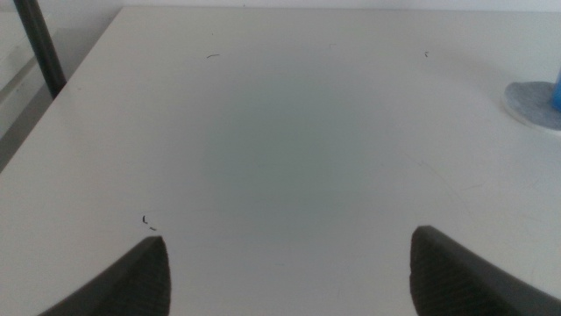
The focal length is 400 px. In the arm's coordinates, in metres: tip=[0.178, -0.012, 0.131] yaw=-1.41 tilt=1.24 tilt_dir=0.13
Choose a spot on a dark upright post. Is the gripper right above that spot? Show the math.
Dark upright post: at (38, 44)
Going straight down, the gripper lands: below the picture
Gap right in the picture ≈ -0.222 m
Gap up in the picture ≈ 0.282 m
Picture right, in the arm's axes = (cos(yaw), sin(yaw)) = (cos(-1.41), sin(-1.41)) = (0.160, -0.987)
Picture up, in the arm's axes = (-sin(yaw), cos(yaw)) = (0.987, 0.160)
Move = gap right · picture right + gap up · picture up = -0.222 · (0.160, -0.987) + 0.282 · (0.987, 0.160) = (0.243, 0.264) m
New position = tip + move = (0.178, -0.012) + (0.243, 0.264) = (0.421, 0.252) m
Length of the move = √(0.243² + 0.264²) = 0.359 m
Lined up (within 0.02 m)? 0.359 ≥ 0.02, so no
